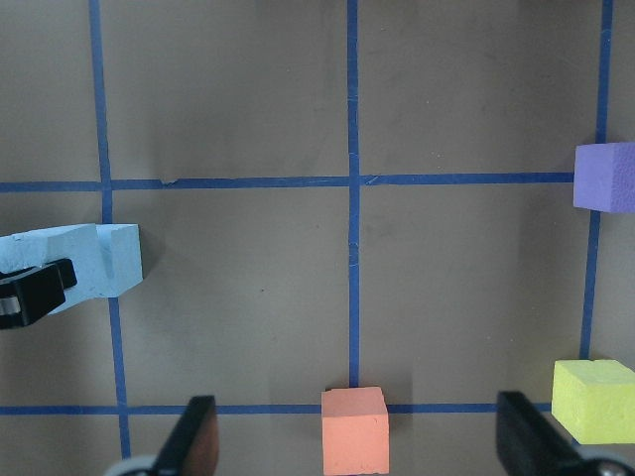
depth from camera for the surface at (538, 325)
46.7 cm.
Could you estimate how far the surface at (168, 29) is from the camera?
43.0 cm.
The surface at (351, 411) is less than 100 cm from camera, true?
Yes.
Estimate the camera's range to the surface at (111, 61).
43.5 cm.
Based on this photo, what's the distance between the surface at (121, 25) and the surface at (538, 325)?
49.9 cm.
